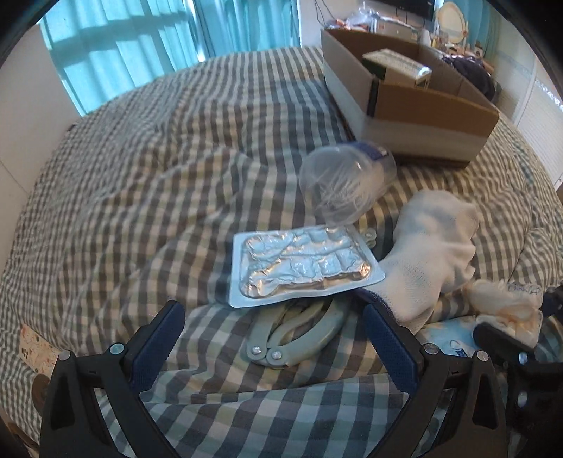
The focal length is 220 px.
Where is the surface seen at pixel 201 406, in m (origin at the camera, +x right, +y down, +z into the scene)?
(-0.039, 0.090, 0.088)

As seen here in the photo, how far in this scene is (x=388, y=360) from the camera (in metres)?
0.074

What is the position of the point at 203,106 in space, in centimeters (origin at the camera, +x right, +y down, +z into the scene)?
(-10.7, -20.6, 27.4)

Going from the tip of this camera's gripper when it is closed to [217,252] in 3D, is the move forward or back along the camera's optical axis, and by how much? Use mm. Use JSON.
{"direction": "forward", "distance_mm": 55}

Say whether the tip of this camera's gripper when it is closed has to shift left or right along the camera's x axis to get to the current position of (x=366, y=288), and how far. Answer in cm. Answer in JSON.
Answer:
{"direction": "right", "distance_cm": 5.3}

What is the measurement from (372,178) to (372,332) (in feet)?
0.394

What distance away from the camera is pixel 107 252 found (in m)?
0.183

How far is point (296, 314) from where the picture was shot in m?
0.124

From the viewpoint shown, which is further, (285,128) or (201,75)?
(201,75)

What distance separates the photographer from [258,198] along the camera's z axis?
0.181m

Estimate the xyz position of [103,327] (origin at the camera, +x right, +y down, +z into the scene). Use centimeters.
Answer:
(-16.6, 8.5, 15.2)

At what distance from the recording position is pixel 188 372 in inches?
4.26

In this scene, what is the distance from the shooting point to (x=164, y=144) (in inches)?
9.95

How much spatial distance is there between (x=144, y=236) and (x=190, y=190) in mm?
71

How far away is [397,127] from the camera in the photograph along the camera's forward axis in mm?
167

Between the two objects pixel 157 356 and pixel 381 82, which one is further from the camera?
pixel 381 82

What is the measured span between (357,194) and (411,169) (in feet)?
0.400

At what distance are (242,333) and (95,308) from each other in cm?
18.0

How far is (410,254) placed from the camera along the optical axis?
0.381 ft

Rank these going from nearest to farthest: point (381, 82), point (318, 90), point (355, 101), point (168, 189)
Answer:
point (381, 82) → point (355, 101) → point (168, 189) → point (318, 90)

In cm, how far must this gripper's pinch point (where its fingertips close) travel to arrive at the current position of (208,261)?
7.8

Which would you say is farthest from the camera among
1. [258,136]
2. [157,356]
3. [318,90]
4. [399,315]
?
[318,90]

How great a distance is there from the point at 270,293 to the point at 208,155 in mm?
190

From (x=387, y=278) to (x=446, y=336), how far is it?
0.061m

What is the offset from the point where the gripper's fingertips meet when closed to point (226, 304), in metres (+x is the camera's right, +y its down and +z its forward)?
(-0.034, 0.011, 0.020)

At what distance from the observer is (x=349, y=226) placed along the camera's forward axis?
0.164 meters

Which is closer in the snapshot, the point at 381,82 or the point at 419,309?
the point at 419,309
